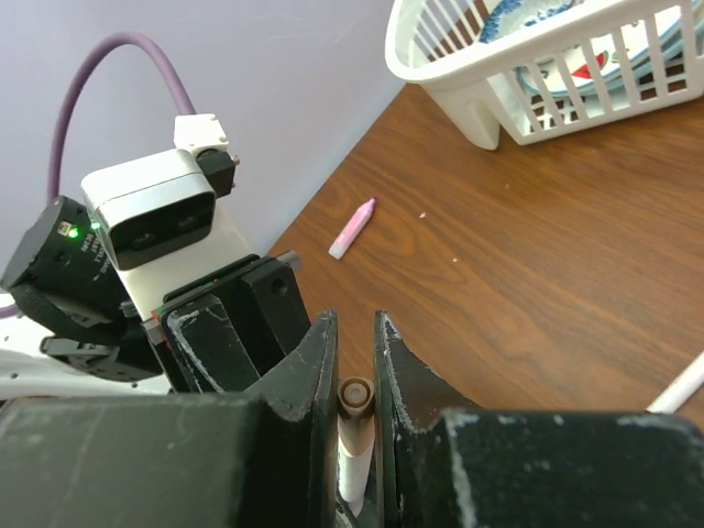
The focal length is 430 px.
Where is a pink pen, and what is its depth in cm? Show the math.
Pixel: (352, 228)
Endpoints: (333, 256), (374, 198)
Span in pixels = sqrt((374 - 333)**2 + (256 - 198)**2) = 71 px
Physical span ~ 9.9 cm
Distance = focal length * physical span / span in pixels = 430 * 9.9 / 71 = 60.0 cm
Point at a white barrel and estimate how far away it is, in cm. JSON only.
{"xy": [352, 468], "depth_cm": 16.0}
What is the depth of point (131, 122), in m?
0.566
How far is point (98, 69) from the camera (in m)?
0.521
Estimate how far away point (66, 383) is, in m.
0.405
